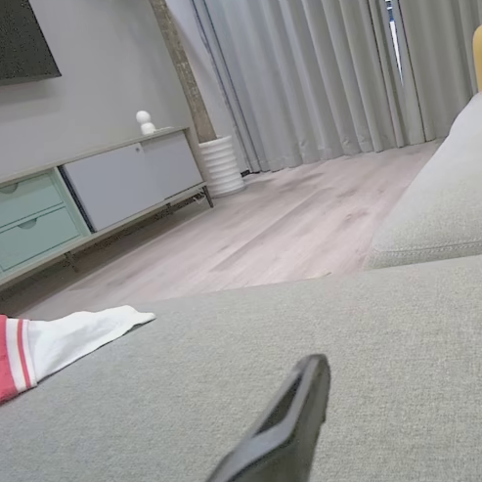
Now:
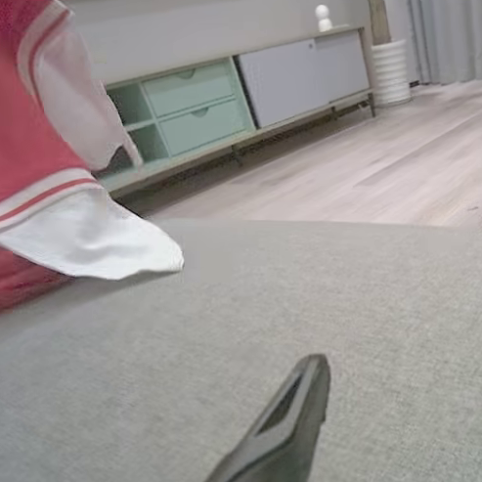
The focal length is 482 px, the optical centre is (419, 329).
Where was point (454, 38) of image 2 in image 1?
[276, 130]
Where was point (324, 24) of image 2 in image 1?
[146, 128]
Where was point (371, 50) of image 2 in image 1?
[198, 147]
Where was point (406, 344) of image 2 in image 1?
[316, 330]
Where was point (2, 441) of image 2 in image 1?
[64, 439]
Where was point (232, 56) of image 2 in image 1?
[56, 166]
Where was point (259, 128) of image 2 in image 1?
[94, 232]
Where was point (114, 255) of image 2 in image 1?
[72, 333]
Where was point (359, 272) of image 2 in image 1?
[270, 307]
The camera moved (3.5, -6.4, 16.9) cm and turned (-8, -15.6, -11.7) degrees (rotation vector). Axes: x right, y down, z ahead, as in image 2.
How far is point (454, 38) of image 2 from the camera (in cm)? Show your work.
Same point in image 1: (276, 130)
Lens distortion: small
With the camera's turn undone = (276, 130) rotated by (8, 15.6, 11.7) degrees = (457, 41)
Parallax in x = 457 - 454 = 3 px, too small to triangulate
Depth ~ 349.3 cm
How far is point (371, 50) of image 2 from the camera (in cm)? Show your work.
Same point in image 1: (198, 147)
Lens distortion: small
With the camera's turn undone = (198, 147) rotated by (8, 15.6, 11.7) degrees = (379, 54)
Parallax in x = 379 - 371 = 8 px, too small to triangulate
Depth ~ 282.9 cm
